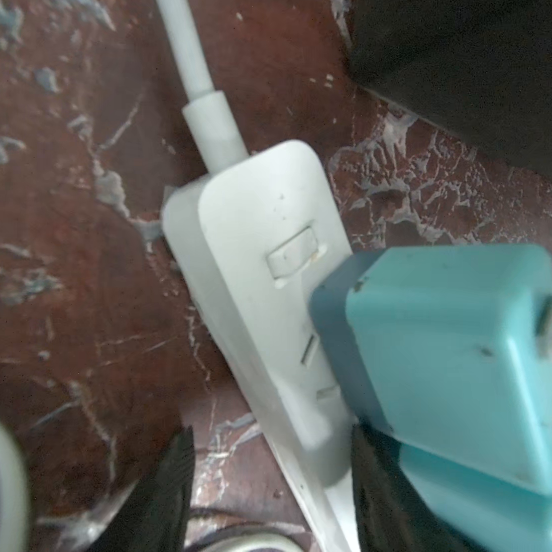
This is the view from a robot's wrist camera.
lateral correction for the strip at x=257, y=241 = Left: 0.3 cm.
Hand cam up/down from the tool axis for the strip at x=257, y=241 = Up.
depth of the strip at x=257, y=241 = 8.1 cm.
